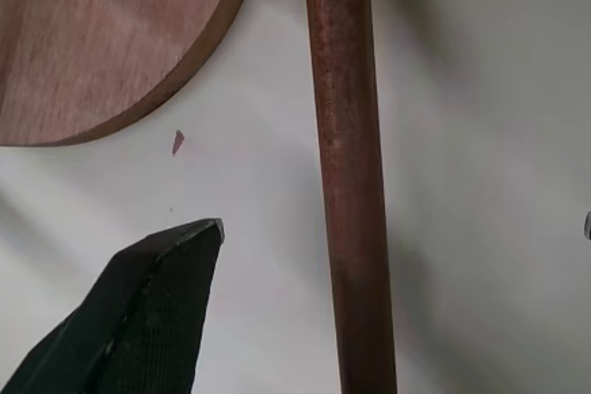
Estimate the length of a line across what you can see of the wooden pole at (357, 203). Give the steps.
Actual size ~ 1.1 cm
Edges: (324, 206), (384, 202)
Size in pixels = sqrt((384 - 324)**2 + (206 - 202)**2) = 60 px
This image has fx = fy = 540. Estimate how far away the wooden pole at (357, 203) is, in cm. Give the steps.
Depth = focal length * actual size / size in pixels = 540 * 1.1 / 60 = 9.9 cm
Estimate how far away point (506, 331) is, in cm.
13.6
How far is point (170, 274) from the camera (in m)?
0.08
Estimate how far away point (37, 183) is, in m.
0.17
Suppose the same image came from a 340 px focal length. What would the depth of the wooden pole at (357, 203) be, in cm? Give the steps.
Depth = focal length * actual size / size in pixels = 340 * 1.1 / 60 = 6.2 cm
